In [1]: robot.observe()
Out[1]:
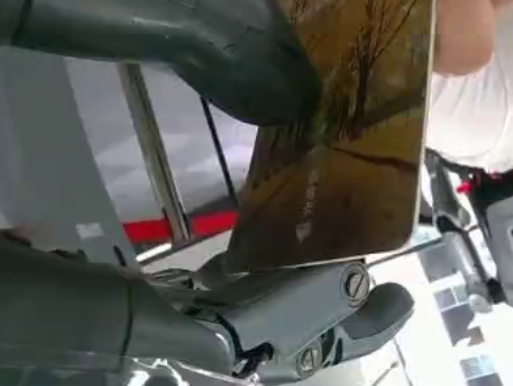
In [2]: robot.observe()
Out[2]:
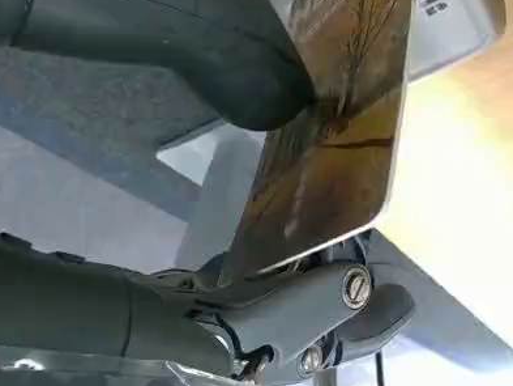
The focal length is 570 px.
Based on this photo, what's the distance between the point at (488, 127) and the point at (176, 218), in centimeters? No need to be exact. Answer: It comes to 173 cm.
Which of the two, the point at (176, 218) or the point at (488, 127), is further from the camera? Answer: The point at (176, 218), I'd say.
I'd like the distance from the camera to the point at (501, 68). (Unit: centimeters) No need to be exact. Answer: Looks like 22 cm.
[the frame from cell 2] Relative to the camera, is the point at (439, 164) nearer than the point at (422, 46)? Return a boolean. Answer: False
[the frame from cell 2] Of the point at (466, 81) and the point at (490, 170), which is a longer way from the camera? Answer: Looks like the point at (490, 170).
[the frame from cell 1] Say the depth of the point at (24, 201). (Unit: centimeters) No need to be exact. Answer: Its depth is about 114 cm.
